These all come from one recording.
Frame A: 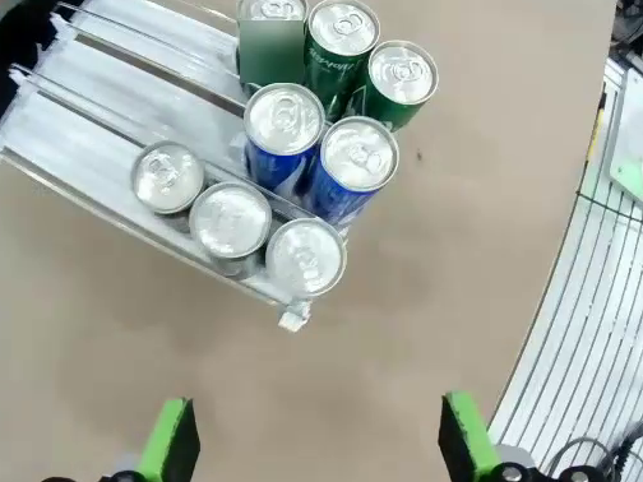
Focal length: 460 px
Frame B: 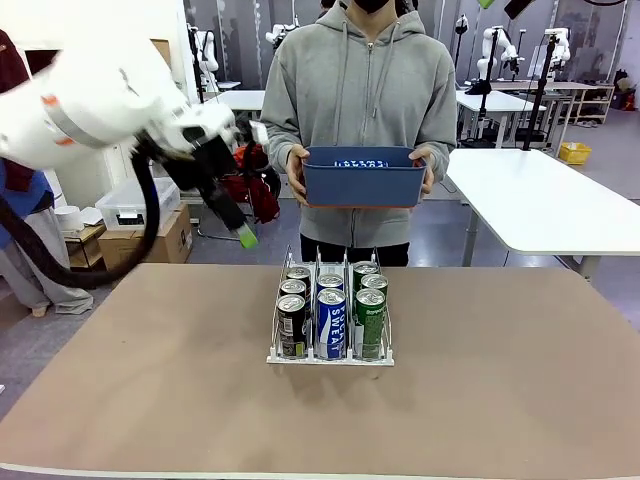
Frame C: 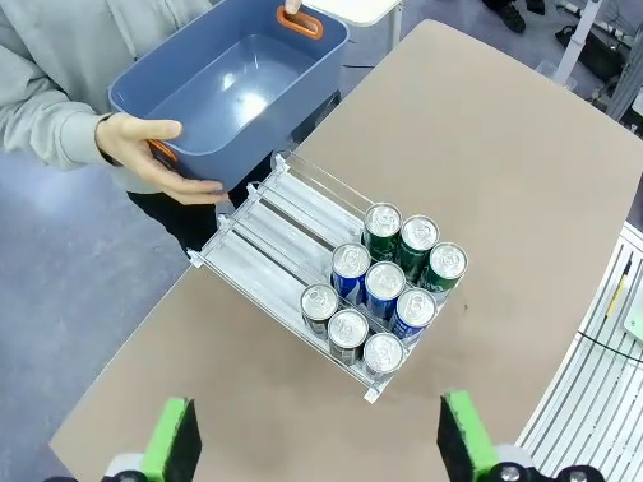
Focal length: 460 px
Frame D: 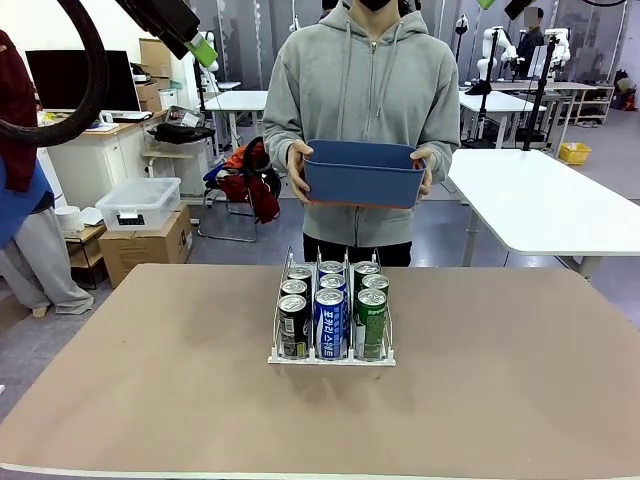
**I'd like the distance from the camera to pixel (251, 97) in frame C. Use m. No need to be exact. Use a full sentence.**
Pixel (251, 97) in frame C is at a depth of 0.63 m.

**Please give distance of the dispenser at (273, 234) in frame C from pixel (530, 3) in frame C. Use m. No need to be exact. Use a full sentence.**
The distance separating the dispenser at (273, 234) in frame C and pixel (530, 3) in frame C is roughly 2.41 m.

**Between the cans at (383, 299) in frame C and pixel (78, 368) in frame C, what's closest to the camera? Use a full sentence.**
The nearer to the camera, of the cans at (383, 299) in frame C and pixel (78, 368) in frame C, is the cans at (383, 299) in frame C.

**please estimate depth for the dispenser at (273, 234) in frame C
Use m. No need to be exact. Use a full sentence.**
In camera coordinates, the dispenser at (273, 234) in frame C has a depth of 0.76 m.

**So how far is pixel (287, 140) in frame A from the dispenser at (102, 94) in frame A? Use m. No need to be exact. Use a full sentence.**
Going straight from pixel (287, 140) in frame A to the dispenser at (102, 94) in frame A covers 0.25 m.

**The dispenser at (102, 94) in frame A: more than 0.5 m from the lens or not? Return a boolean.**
false

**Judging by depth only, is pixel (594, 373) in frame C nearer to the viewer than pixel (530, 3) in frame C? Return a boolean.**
true

